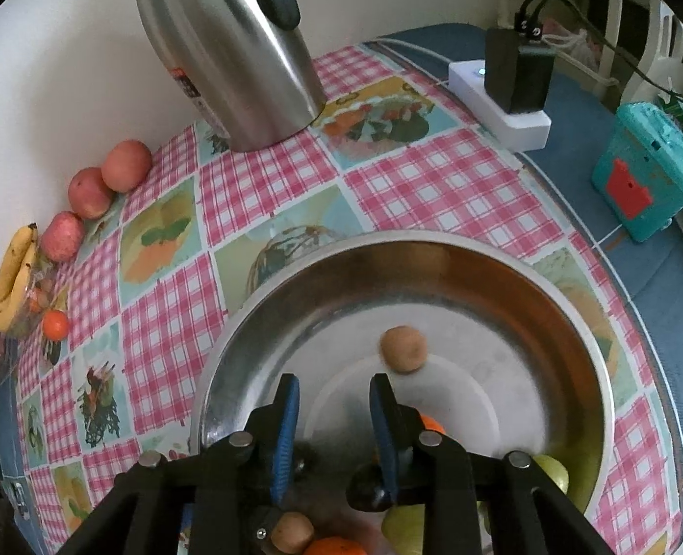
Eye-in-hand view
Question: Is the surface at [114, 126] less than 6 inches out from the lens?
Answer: No.

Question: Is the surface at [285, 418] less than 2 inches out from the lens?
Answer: No.

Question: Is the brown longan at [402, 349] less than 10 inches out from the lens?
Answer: Yes.

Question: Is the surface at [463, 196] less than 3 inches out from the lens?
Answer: No.

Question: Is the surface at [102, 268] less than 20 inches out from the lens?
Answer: Yes.

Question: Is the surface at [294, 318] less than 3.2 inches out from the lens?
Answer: No.

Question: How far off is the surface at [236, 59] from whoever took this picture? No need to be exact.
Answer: Approximately 7 inches.

